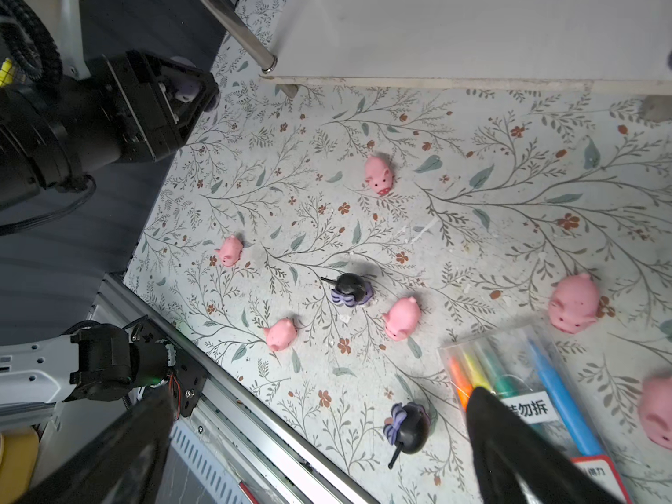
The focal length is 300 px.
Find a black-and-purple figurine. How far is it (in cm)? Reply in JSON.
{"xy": [351, 292], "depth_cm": 33.1}
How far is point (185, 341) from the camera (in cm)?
50.0
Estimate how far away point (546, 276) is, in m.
0.284
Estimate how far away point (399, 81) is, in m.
0.347
